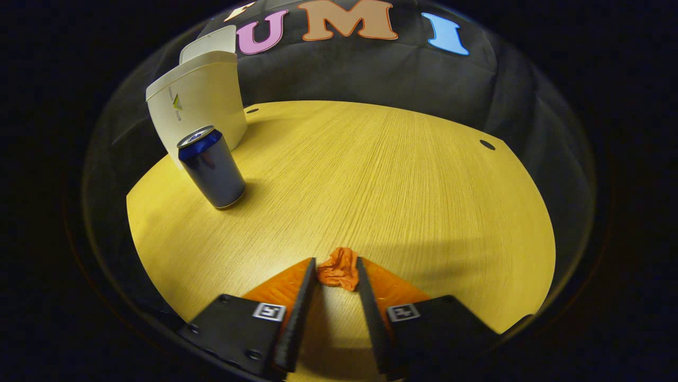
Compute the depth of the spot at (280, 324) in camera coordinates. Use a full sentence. The picture puts the spot at (280, 324) at a depth of 2.3 inches.
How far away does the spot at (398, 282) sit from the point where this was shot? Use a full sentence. In this image, the depth of the spot at (398, 282) is roughly 3.9 inches.
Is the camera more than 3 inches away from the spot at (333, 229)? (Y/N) Y
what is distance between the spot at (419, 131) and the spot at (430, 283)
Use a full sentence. The actual distance between the spot at (419, 131) and the spot at (430, 283) is close to 15.0 inches.
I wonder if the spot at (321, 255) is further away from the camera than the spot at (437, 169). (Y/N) N
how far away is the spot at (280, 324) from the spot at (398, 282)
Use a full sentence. The spot at (280, 324) lies at a distance from the spot at (398, 282) of about 3.1 inches.
